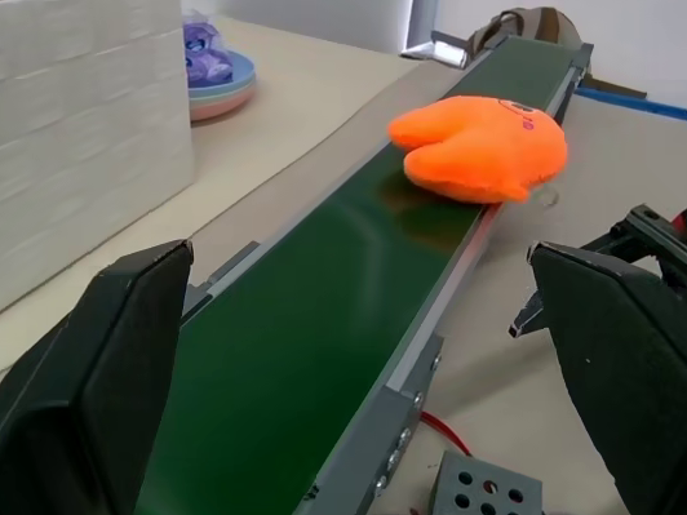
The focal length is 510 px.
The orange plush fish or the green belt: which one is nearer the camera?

the green belt

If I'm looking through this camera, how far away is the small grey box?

around 7.8 in

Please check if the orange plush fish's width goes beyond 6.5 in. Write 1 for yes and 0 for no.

0

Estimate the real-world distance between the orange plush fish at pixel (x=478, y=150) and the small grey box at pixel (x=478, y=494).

around 6.9 in

